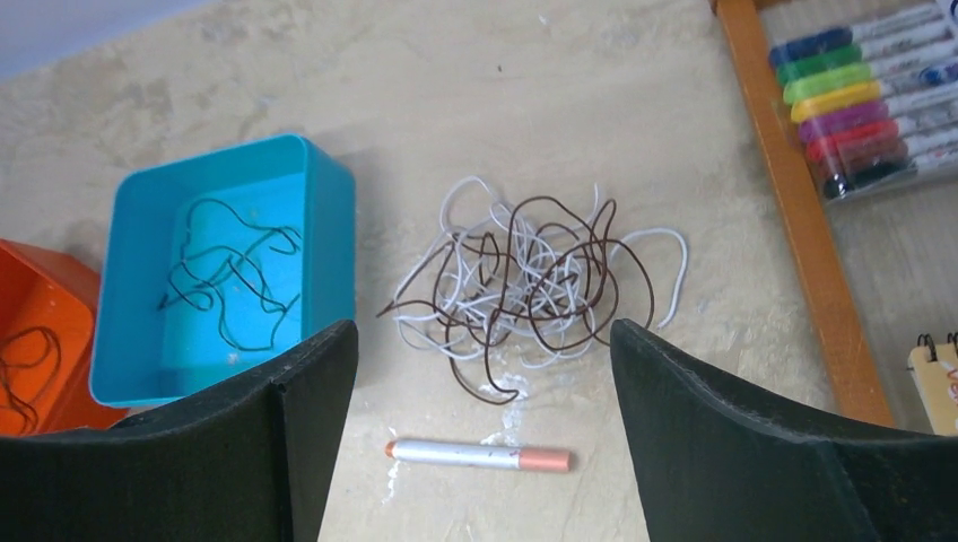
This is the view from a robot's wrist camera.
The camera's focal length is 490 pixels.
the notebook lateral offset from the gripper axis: Right: 0.22m.
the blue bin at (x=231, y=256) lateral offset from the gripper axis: Left: 0.22m.
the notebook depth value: 0.24m.
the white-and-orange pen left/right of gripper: Right.
